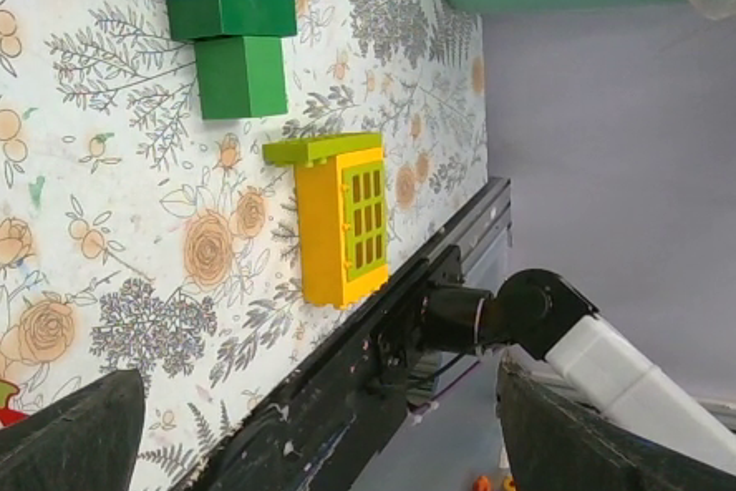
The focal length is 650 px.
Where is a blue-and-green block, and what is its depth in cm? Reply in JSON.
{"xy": [239, 67], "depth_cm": 31.4}
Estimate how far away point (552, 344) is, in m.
0.530
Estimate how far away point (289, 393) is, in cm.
45.0
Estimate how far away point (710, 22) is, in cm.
63.7
